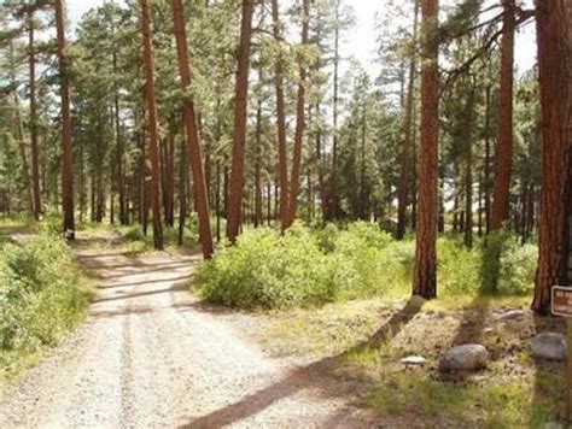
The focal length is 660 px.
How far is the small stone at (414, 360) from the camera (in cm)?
885.2
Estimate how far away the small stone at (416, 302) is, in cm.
1193.0
